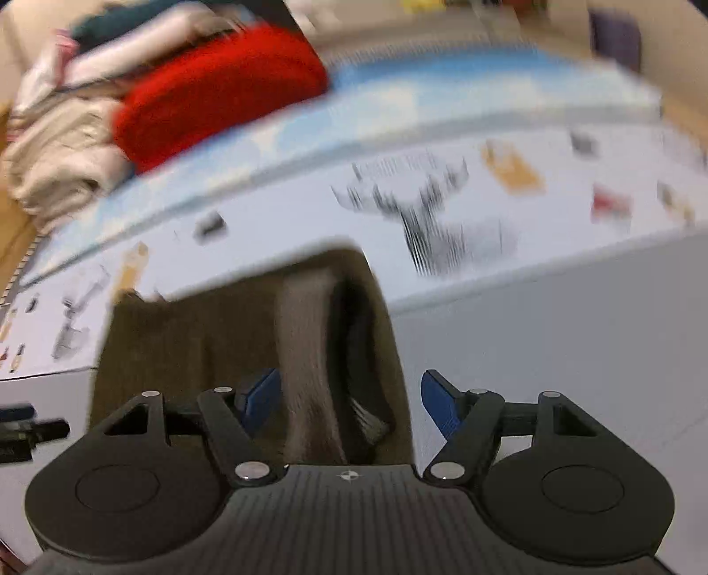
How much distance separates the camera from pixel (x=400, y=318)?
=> About 309 millimetres.
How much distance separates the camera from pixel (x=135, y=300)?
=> About 321 millimetres.
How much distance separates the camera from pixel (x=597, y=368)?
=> About 223 millimetres.
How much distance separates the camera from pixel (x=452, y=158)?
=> About 458 millimetres.
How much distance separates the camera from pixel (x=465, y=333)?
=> About 281 millimetres.
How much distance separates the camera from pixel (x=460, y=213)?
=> About 379 millimetres.
